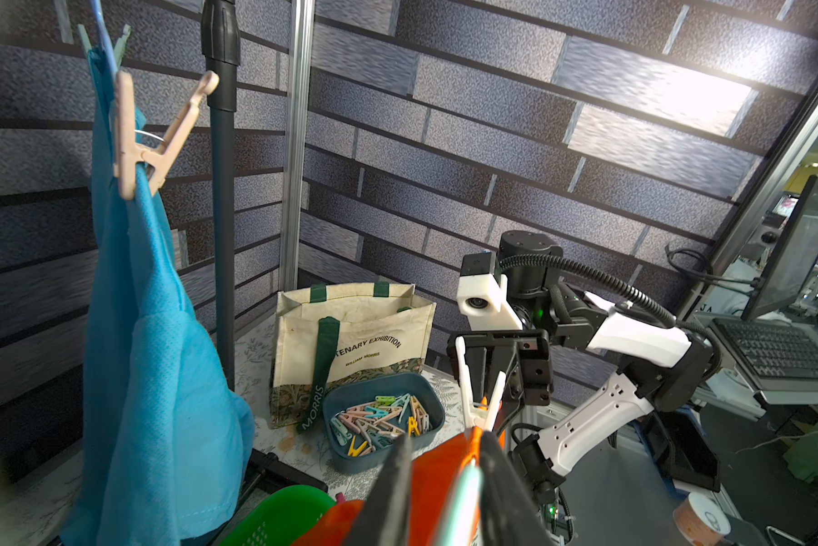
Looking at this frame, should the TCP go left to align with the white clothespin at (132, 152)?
Yes

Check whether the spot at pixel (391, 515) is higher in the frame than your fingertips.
No

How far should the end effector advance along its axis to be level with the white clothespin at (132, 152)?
10.4cm

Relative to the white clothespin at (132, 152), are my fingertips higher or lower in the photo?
Lower

